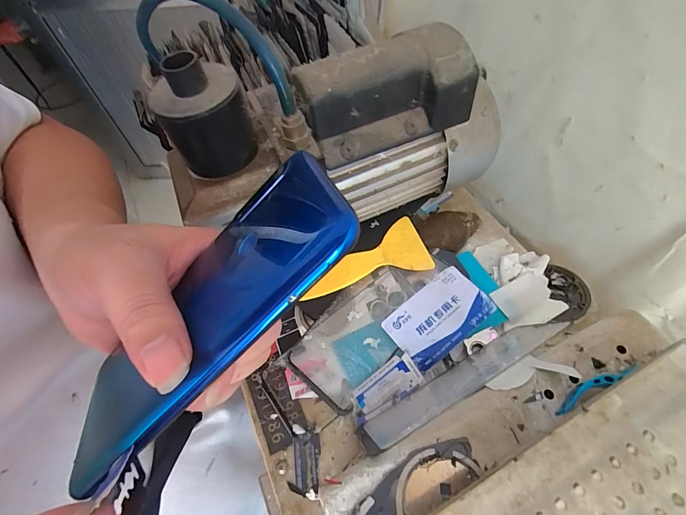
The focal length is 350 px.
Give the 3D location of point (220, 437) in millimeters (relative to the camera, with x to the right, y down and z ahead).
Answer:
(-109, 161, 311)

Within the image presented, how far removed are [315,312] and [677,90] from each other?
0.320 m

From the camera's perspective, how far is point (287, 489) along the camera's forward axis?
26.2 cm

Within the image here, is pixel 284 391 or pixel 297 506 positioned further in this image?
pixel 284 391

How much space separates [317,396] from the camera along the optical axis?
289 millimetres

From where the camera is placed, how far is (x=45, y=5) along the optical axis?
3.937ft

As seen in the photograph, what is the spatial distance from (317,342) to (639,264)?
0.302 metres

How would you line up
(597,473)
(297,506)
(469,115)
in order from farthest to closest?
(469,115)
(297,506)
(597,473)

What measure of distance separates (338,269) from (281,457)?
160 millimetres

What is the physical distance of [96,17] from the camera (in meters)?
1.213

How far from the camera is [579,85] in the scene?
307 millimetres

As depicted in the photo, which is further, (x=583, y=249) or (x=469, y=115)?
(x=583, y=249)

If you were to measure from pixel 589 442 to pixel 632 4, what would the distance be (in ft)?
0.992

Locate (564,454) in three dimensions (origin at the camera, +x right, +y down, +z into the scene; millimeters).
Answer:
(95, 84, 149)

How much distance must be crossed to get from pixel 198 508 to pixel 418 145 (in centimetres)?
34.8

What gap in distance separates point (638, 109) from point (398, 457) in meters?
0.316

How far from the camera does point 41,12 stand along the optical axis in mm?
1222

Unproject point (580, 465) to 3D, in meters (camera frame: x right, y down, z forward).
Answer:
(0.100, 0.088, 0.147)

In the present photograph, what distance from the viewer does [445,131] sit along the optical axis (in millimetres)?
281

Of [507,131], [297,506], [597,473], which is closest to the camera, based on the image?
[597,473]

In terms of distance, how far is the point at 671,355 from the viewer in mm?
169

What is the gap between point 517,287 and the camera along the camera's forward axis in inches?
12.50

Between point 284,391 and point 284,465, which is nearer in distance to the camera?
point 284,465
